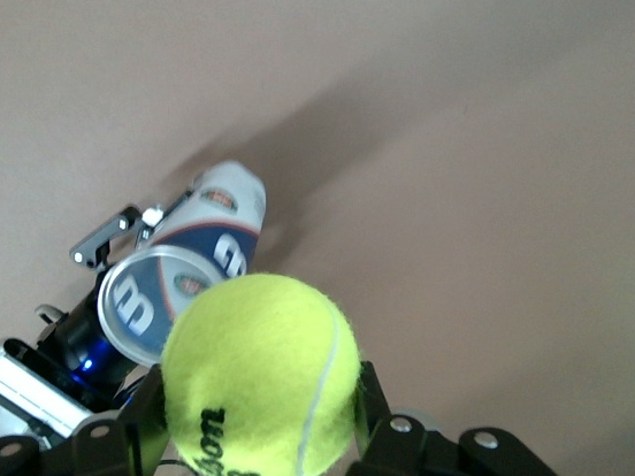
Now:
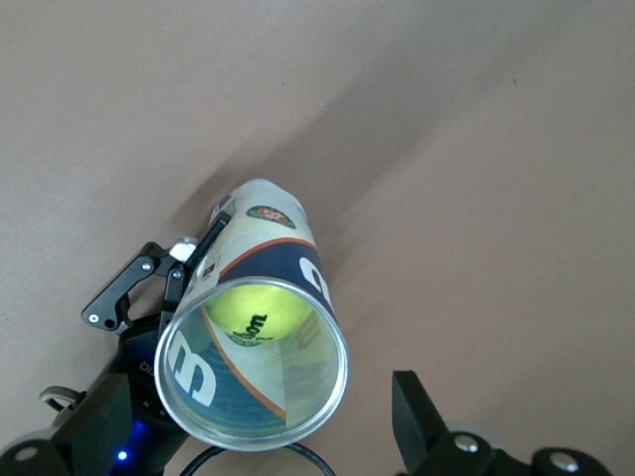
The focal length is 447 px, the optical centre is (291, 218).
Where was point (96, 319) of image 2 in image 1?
[80, 259]
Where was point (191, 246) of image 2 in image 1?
[160, 212]
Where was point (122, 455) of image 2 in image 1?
[88, 364]
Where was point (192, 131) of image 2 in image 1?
[183, 115]
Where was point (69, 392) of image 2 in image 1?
[56, 311]
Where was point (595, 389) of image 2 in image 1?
[508, 381]
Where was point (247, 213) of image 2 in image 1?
[202, 194]
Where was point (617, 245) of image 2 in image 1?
[542, 263]
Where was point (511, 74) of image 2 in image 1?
[463, 102]
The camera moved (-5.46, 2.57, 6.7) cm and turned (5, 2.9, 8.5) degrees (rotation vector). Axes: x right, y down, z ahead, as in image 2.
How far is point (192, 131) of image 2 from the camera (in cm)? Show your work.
Same point in image 1: (183, 115)
Lens distortion: small
Without the rotation = (183, 115) rotated by (-5, -2.9, -8.5) degrees = (149, 173)
Shift in x = 149 - 192 = -43 px
Pixels from centre = 149 - 291 = -142 px
Depth = (focal length * move right - pixels from centre * move ahead) / shift = (447 * (-5.46) - (-142) * 6.7) / (-43) = (-2440.62 - (-951.4)) / (-43) = -1489.22 / (-43) = 34.6 cm
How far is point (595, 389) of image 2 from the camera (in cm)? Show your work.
Same point in image 1: (508, 381)
Lens distortion: small
Without the rotation = (508, 381) rotated by (-5, -2.9, -8.5) degrees = (512, 389)
Shift in x = 512 - 595 = -83 px
Pixels from centre = 512 - 291 = 221 px
Depth = (focal length * move right - pixels from centre * move ahead) / shift = (447 * (-5.46) - 221 * 6.7) / (-83) = (-2440.62 - 1480.7) / (-83) = -3921.32 / (-83) = 47.2 cm
